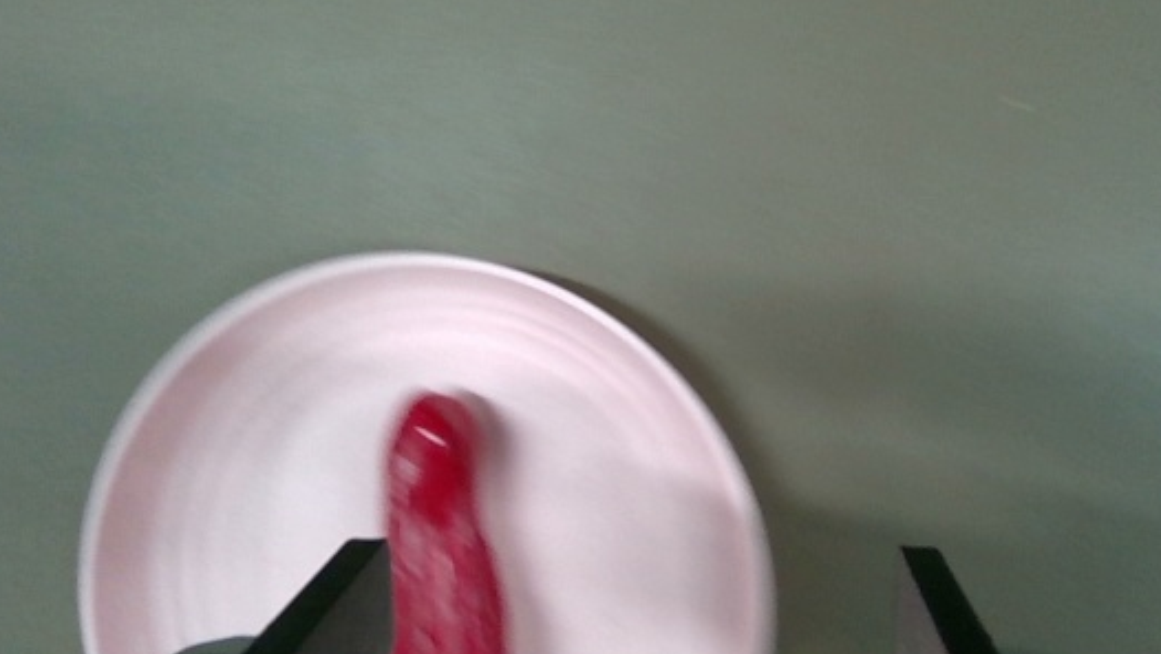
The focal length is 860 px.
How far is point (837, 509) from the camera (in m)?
0.262
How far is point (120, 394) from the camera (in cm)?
27.0
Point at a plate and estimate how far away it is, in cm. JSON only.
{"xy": [241, 460], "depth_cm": 26.1}
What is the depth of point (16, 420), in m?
0.271
